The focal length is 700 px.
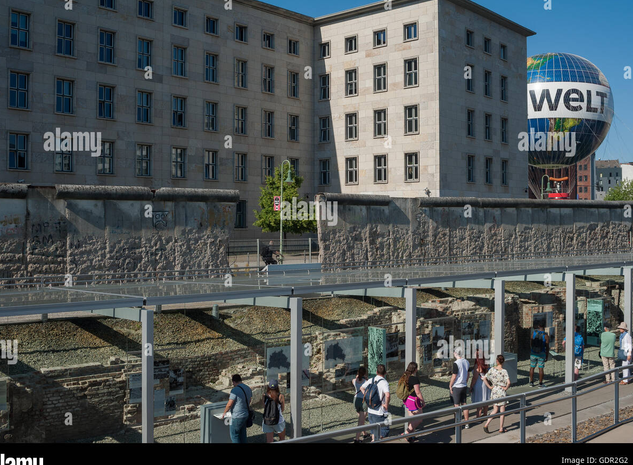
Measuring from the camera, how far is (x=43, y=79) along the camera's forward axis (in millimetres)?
37328

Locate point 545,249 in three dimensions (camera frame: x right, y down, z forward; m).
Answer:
(12.18, 0.91, 37.13)

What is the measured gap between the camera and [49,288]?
577 inches

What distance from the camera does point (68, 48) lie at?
3829 centimetres

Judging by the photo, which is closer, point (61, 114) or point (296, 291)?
point (296, 291)

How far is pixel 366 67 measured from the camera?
4940cm

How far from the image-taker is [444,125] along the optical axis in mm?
46549

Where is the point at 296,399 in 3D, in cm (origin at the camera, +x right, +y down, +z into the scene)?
(-38, 314, 1302)

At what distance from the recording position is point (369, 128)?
49497 mm

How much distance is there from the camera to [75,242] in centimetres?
1975

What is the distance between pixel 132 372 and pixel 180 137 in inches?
1266

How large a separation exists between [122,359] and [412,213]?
60.7 feet

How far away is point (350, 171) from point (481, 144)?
955cm

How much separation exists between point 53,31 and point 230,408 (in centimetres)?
3173

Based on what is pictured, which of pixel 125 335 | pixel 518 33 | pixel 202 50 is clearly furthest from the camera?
pixel 518 33

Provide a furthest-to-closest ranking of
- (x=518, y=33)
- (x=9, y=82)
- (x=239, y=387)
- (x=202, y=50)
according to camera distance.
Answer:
(x=518, y=33)
(x=202, y=50)
(x=9, y=82)
(x=239, y=387)

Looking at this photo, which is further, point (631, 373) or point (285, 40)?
point (285, 40)

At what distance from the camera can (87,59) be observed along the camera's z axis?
38.9 metres

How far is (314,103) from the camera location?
52.1 m

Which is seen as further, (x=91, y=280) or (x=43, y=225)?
(x=43, y=225)

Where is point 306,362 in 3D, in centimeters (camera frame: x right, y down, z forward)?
(-21, 274, 1465)

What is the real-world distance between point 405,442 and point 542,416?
4357 mm

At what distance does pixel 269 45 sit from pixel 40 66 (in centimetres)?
1695
